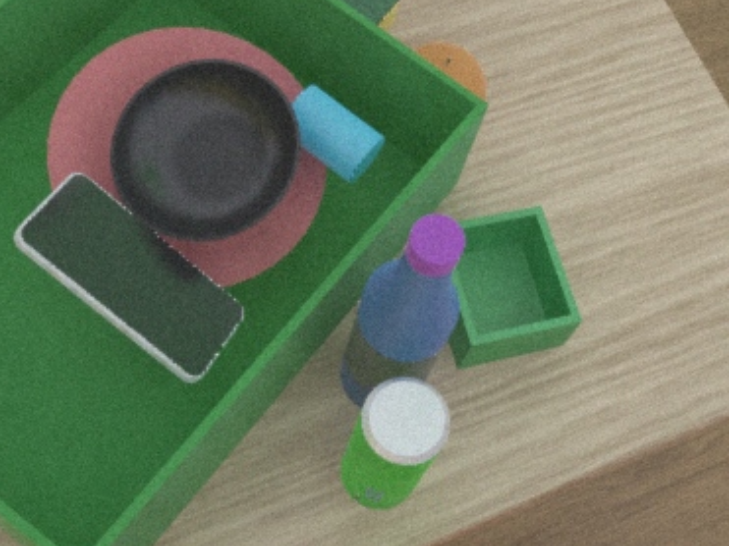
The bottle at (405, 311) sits 66.6 cm from the camera.
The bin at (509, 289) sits 86.2 cm from the camera.
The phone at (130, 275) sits 72.8 cm from the camera.
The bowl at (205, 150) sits 78.0 cm from the camera.
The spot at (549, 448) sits 81.9 cm from the camera.
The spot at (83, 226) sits 72.4 cm from the camera.
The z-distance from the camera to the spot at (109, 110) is 78.9 cm.
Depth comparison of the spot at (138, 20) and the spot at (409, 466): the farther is the spot at (138, 20).
